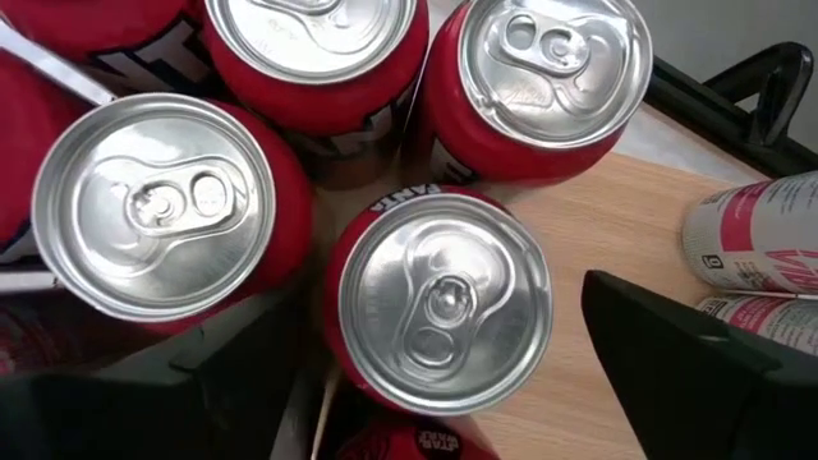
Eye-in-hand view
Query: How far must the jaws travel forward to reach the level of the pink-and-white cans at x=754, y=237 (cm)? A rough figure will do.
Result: Estimated 8 centimeters.
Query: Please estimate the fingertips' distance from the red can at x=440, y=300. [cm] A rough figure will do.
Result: Around 1 centimeter to the red can at x=440, y=300.
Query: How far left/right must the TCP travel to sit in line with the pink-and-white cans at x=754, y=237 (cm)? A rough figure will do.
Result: That's 15 centimeters right.
